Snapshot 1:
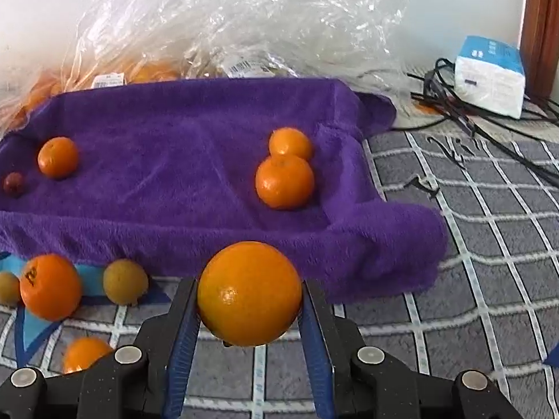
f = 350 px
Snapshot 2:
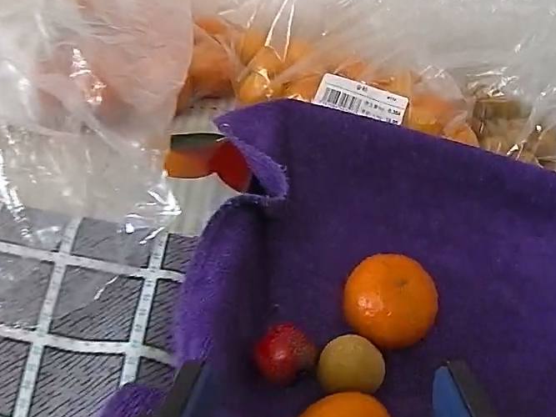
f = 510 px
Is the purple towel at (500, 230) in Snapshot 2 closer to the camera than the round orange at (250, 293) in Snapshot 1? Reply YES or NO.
NO
